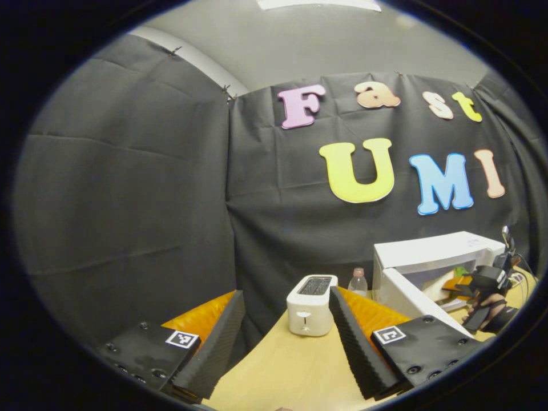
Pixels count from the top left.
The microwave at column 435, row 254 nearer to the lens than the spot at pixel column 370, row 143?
Yes.
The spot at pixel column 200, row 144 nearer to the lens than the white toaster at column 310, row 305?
No.
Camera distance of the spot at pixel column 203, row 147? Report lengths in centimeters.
83.0
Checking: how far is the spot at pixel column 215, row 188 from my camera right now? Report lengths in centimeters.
86.8
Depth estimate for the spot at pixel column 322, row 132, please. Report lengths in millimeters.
856
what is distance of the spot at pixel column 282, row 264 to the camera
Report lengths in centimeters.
85.3
